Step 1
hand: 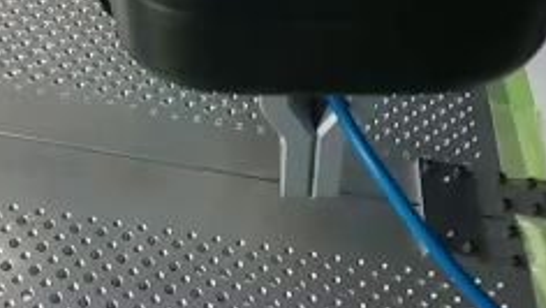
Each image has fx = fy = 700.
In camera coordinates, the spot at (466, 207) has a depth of 0.637 metres.
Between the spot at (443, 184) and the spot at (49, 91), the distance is 0.365 metres.
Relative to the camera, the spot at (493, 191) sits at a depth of 0.659 metres.
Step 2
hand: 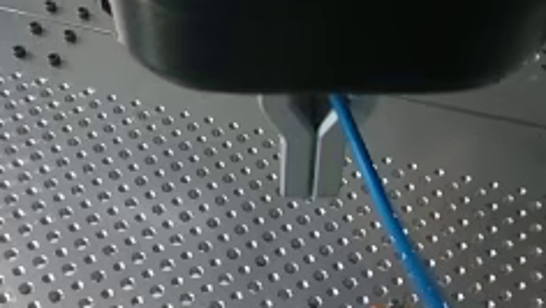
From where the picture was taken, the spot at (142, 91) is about 0.559 metres away.
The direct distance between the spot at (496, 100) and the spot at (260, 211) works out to 0.226 metres.
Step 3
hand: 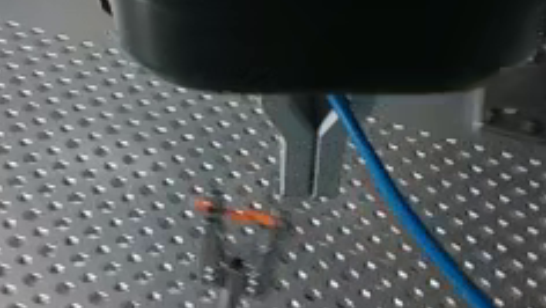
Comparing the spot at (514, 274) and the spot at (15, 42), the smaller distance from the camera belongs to the spot at (514, 274).
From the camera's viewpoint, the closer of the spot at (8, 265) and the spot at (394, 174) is the spot at (8, 265).
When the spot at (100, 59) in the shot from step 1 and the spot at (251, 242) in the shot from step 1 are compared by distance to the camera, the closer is the spot at (251, 242) in the shot from step 1.
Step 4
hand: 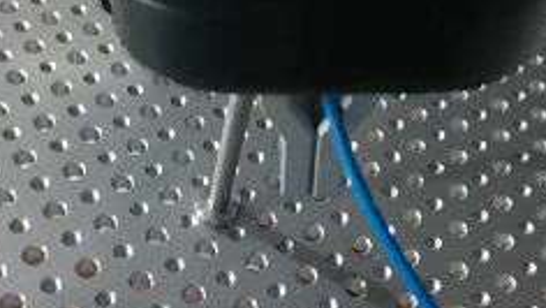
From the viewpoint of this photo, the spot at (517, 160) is 0.329 metres away.
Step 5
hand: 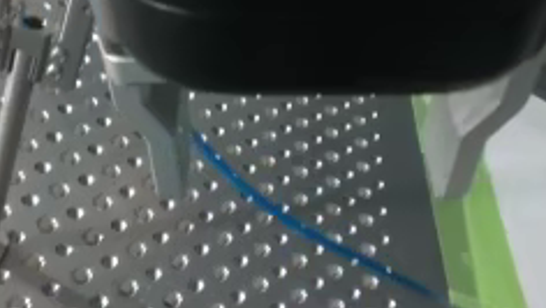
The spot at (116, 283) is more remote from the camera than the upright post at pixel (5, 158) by 0.060 metres.
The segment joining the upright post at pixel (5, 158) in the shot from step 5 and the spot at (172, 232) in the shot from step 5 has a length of 0.106 metres.
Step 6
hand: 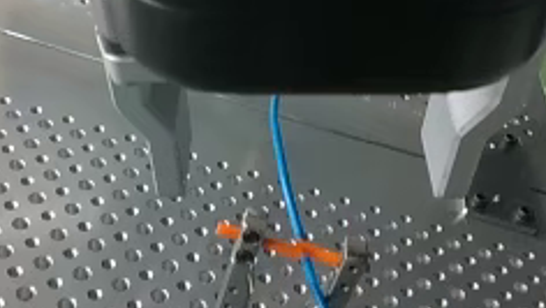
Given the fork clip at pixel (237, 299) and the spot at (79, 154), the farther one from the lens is the spot at (79, 154).
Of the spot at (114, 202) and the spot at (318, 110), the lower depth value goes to the spot at (114, 202).
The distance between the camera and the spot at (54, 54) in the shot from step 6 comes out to 0.479 metres.
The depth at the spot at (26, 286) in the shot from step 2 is 0.450 metres.
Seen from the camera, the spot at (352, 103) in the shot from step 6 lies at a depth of 0.527 metres.
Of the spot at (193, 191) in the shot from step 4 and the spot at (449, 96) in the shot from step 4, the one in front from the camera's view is the spot at (193, 191) in the shot from step 4.
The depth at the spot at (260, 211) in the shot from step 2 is 0.496 metres.
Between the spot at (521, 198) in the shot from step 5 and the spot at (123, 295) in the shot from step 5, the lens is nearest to the spot at (123, 295) in the shot from step 5.
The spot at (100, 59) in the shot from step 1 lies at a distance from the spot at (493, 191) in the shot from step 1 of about 0.388 metres.
